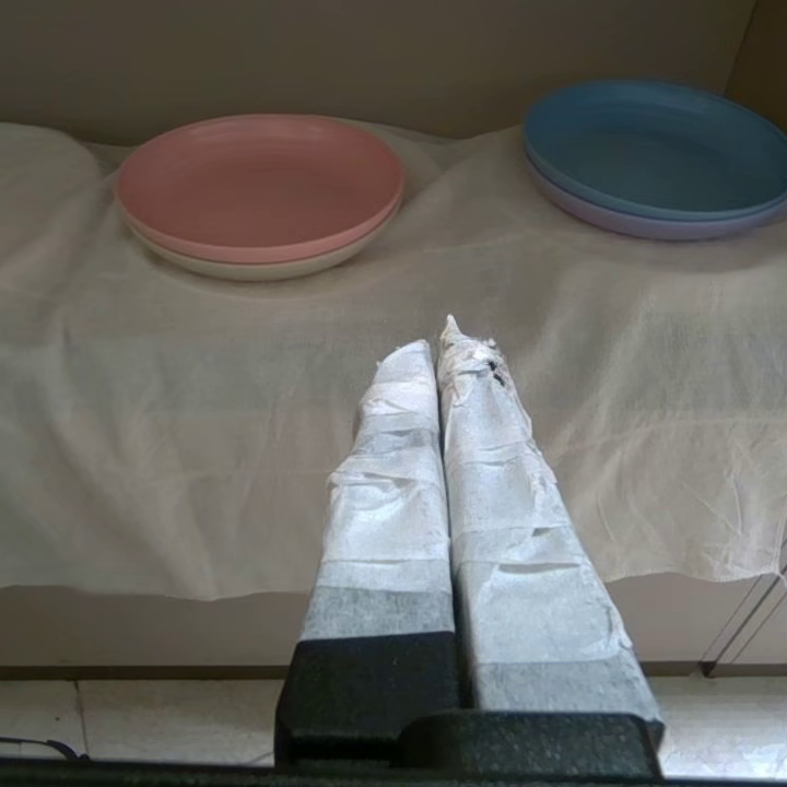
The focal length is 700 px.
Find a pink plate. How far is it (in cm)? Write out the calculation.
Location: (260, 189)
Edge pixels: (115, 189), (402, 189)
Span in the image = 402 - 115 = 287 px
Actual span: about 18.6 cm
Distance = focal length * actual span / span in the image = 700 * 18.6 / 287 = 45.4 cm
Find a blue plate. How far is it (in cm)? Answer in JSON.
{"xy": [654, 149], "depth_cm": 53.0}
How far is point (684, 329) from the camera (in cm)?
43.1
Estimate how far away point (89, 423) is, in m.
0.433
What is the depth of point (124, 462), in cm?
45.0
